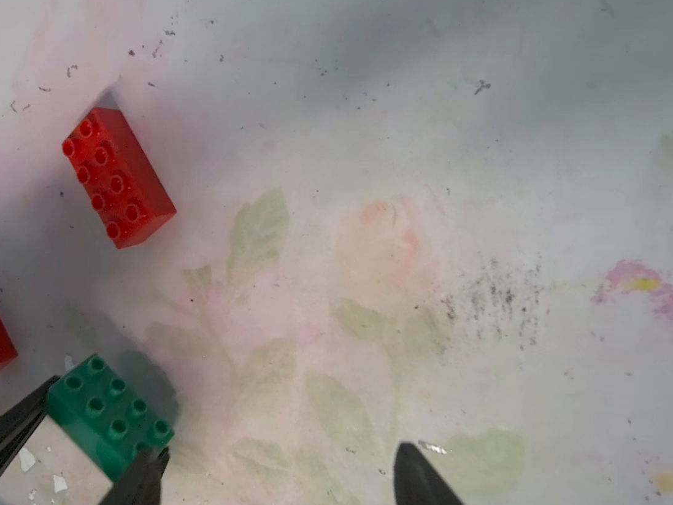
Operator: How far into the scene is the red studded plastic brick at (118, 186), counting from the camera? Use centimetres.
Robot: About 20.0 cm from the camera.
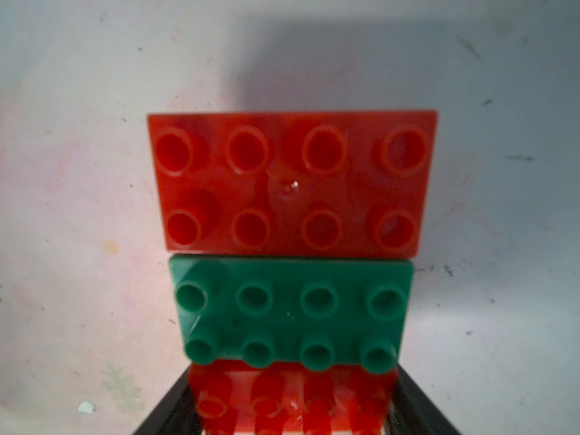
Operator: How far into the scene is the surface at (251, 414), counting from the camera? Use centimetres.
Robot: About 7.2 cm from the camera.
